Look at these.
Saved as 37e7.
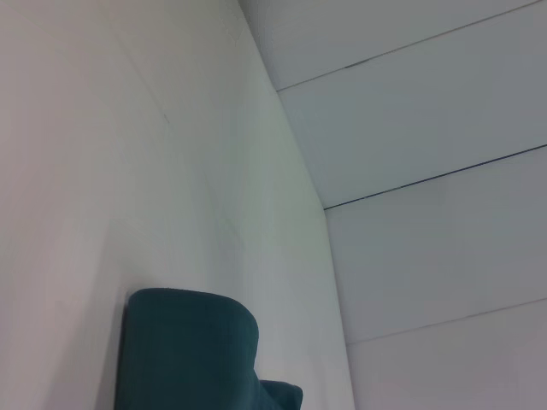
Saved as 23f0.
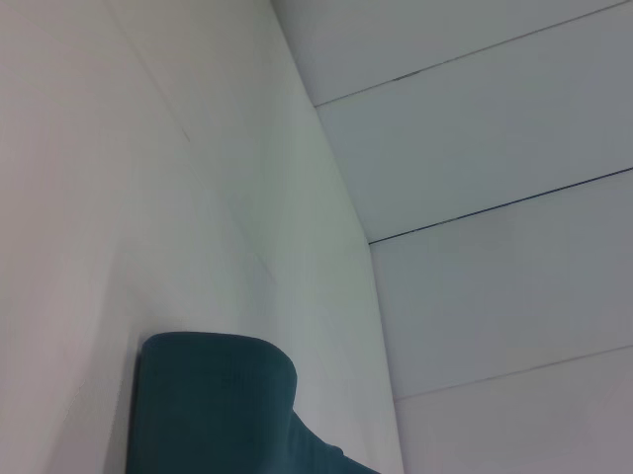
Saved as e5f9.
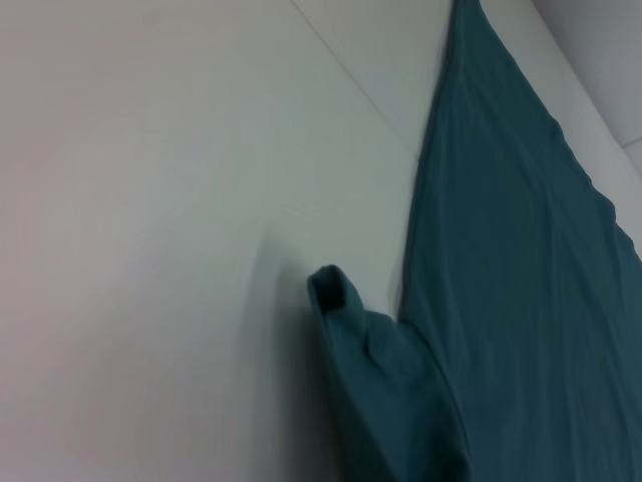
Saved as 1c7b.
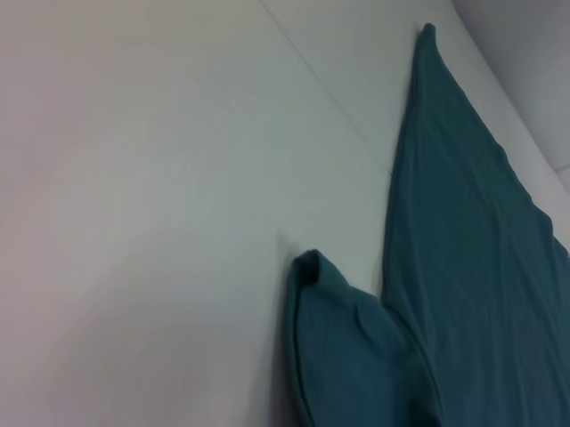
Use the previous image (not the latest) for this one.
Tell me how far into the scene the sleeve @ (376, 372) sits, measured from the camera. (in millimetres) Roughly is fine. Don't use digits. Two hundred forty-five millimetres.
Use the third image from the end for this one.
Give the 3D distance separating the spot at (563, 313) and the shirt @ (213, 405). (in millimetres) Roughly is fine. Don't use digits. Nine hundred twenty-nine millimetres.
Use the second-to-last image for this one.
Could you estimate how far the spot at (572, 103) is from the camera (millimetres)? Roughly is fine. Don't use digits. Seven hundred seventy-three millimetres.
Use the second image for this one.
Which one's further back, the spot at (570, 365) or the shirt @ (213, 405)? The spot at (570, 365).
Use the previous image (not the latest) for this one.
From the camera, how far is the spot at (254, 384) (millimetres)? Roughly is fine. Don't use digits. One hundred ninety-seven millimetres.
